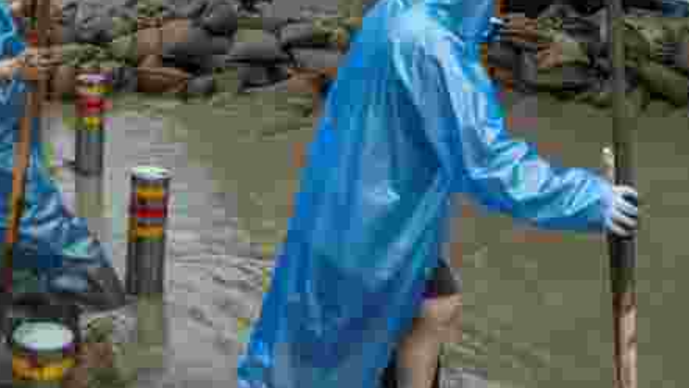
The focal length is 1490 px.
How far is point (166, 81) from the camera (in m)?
9.867
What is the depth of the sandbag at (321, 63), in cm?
965.6
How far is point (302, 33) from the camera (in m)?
10.016
